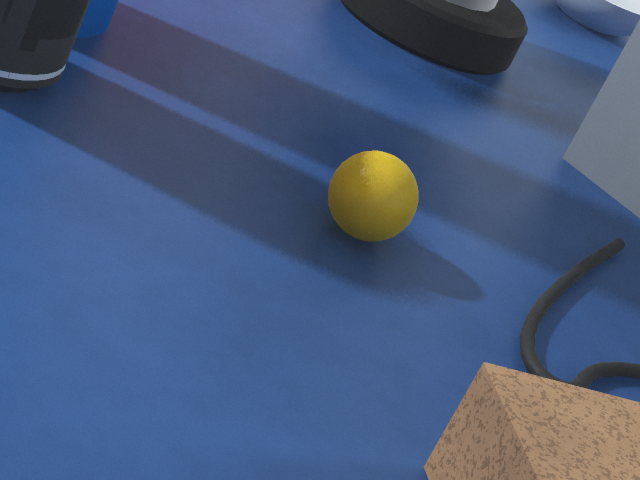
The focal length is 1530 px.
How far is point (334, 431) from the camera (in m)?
0.576
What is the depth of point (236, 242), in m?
0.673
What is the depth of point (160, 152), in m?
0.718
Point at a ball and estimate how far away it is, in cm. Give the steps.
Location: (373, 196)
Edges: (328, 196), (418, 196)
Span in pixels = 418 - 328 = 90 px
Actual span ≈ 4.2 cm
Depth = focal length × actual span / span in pixels = 1530 × 4.2 / 90 = 71.4 cm
